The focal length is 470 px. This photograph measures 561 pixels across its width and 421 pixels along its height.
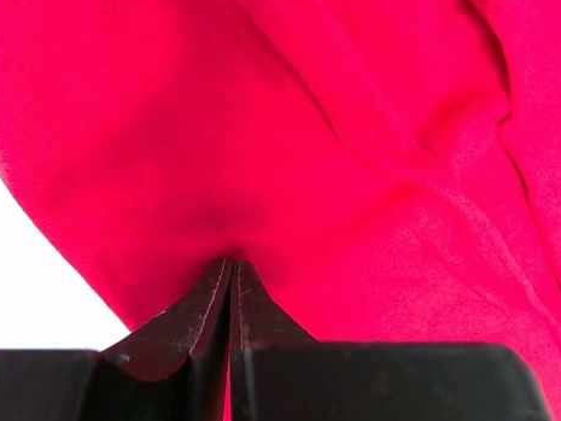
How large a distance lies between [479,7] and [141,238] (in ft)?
0.383

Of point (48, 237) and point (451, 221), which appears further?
point (451, 221)

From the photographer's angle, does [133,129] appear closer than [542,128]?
Yes

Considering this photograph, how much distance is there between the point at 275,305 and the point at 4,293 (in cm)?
8.6

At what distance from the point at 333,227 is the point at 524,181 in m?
0.068

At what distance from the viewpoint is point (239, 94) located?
0.130 metres

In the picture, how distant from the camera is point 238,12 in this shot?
0.124 m

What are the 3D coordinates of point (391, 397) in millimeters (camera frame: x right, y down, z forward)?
(8, 13, 33)

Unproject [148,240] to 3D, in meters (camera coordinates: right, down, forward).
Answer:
(-0.037, 0.009, 0.132)

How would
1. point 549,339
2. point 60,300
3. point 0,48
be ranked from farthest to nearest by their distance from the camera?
1. point 549,339
2. point 60,300
3. point 0,48

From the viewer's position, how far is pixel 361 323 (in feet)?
0.511

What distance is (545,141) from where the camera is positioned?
155 mm

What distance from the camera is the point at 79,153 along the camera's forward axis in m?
0.122

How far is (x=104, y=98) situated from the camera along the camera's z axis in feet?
0.396

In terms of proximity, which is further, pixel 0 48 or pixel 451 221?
pixel 451 221

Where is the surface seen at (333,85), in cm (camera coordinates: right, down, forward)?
(1.4, -3.4, 13.1)

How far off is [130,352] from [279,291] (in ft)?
0.250

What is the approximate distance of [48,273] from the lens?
134 mm

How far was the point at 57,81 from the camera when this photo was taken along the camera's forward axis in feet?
0.383

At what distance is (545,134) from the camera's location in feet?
0.507

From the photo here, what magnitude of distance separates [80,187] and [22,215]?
0.067 ft

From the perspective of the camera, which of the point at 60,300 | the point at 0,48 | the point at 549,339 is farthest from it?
the point at 549,339
